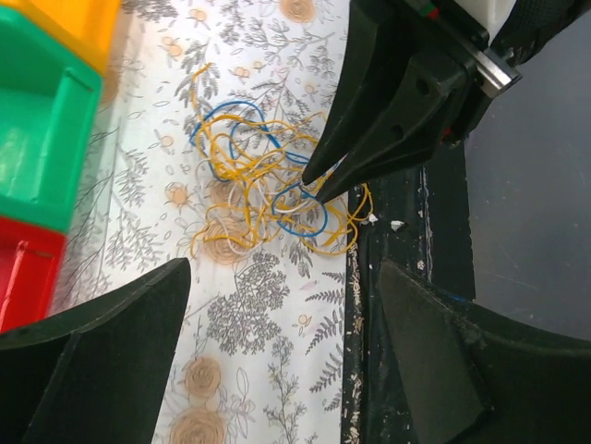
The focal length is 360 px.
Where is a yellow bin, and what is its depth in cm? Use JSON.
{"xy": [80, 23], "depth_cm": 25.4}
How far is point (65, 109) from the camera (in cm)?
24.2
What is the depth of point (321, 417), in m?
0.29
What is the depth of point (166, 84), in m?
0.32
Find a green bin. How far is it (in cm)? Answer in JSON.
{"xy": [38, 111], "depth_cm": 27.5}
